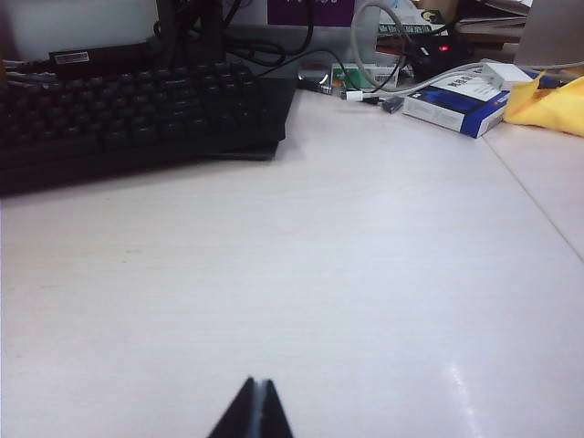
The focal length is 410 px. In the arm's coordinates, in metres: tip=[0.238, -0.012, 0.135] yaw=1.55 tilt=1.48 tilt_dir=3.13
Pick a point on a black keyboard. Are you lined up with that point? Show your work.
Black keyboard: pixel (88, 127)
Spot straight below the gripper: below the picture
Error right in the picture ≈ -0.184 m
Error up in the picture ≈ 0.291 m
Picture right, in the arm's axes = (cos(yaw), sin(yaw)) = (cos(1.55), sin(1.55)) = (0.021, 1.000)
Picture up, in the arm's axes = (-sin(yaw), cos(yaw)) = (-1.000, 0.021)
Move = error right × picture right + error up × picture up = -0.184 × (0.021, 1.000) + 0.291 × (-1.000, 0.021) = (-0.295, -0.178) m
Goal = tip + move = (0.238, -0.012) + (-0.295, -0.178) = (-0.057, -0.190) m
Length of the move = √((-0.295)² + (-0.178)²) = 0.345 m
Lined up (within 0.02 m)? 0.345 ≥ 0.02, so no
